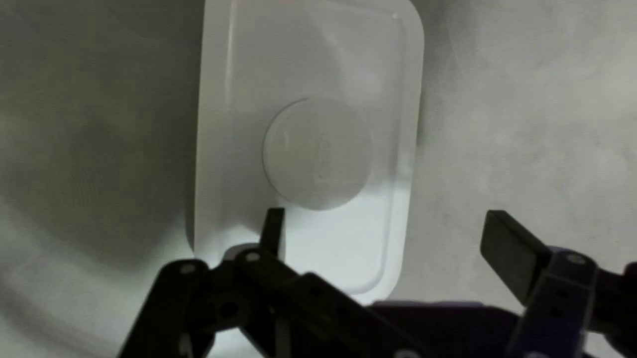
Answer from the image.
Find the depth of the button.
A) 60 cm
B) 17 cm
C) 32 cm
B) 17 cm

Before I pick it up, is the button wider than 10 cm?
A) No
B) Yes
A) No

